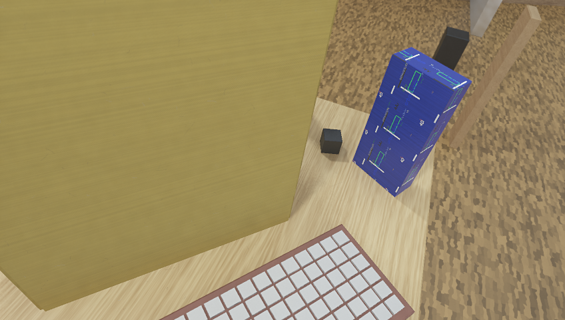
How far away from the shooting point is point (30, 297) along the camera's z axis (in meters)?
0.33

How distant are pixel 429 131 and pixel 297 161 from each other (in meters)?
0.17

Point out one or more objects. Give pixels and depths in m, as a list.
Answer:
- cube (330, 141): 0.542 m
- box (408, 118): 0.439 m

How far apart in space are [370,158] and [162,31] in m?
0.38

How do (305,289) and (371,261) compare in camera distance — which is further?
(371,261)

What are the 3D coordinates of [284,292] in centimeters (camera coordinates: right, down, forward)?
(0.3, 14.4, 37.9)

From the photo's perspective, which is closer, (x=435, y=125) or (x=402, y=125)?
(x=435, y=125)

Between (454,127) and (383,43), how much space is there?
3.238 feet

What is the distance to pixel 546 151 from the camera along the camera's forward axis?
6.151ft

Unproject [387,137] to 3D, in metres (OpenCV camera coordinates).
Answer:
(0.144, -0.032, 0.478)

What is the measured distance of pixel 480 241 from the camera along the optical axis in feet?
4.63

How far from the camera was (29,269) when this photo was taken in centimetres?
30.2

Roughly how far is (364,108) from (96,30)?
73.21 inches

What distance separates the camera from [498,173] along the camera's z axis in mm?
1710

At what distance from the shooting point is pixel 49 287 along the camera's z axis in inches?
13.04

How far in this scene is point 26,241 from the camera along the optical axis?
279 mm

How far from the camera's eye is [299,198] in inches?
19.39

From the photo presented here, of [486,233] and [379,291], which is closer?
[379,291]
